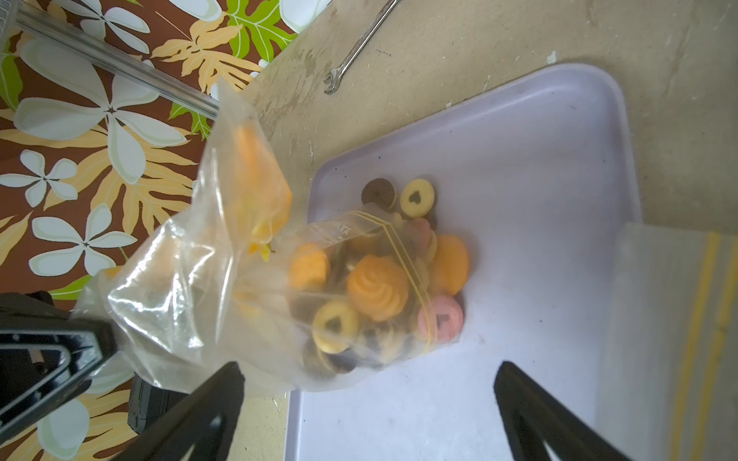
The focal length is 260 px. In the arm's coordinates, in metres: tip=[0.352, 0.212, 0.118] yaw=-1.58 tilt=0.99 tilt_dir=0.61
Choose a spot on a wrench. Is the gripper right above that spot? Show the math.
Wrench: pixel (336, 72)
Going straight down, the gripper lands at: (474, 349)
Error right in the picture: about -0.138 m
Error up in the picture: about 0.298 m
Picture right, in the arm's axes = (cos(yaw), sin(yaw)) = (cos(-1.58), sin(-1.58)) = (-0.009, -1.000)
Picture up, in the arm's axes = (-sin(yaw), cos(yaw)) = (1.000, -0.009)
Move = error right * picture right + error up * picture up = -0.138 * (-0.009, -1.000) + 0.298 * (1.000, -0.009) = (0.299, 0.135) m
Target = tip + move = (0.352, 0.212) + (0.299, 0.135) = (0.651, 0.347) m
Distance to move = sqrt(0.299^2 + 0.135^2) = 0.328 m
Lined up (within 0.02 m)? 0.328 >= 0.02, so no
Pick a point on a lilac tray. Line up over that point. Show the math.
Lilac tray: pixel (524, 156)
Going straight down, the gripper lands at: (474, 349)
Error right in the picture: about 0.046 m
Error up in the picture: about 0.113 m
Picture right, in the arm's axes = (cos(yaw), sin(yaw)) = (cos(-1.58), sin(-1.58)) = (-0.009, -1.000)
Picture up, in the arm's axes = (-sin(yaw), cos(yaw)) = (1.000, -0.009)
Move = error right * picture right + error up * picture up = 0.046 * (-0.009, -1.000) + 0.113 * (1.000, -0.009) = (0.113, -0.047) m
Target = tip + move = (0.352, 0.212) + (0.113, -0.047) = (0.465, 0.165) m
Distance to move = sqrt(0.113^2 + (-0.047)^2) = 0.122 m
Already lined up (within 0.02 m)? 0.122 >= 0.02, so no
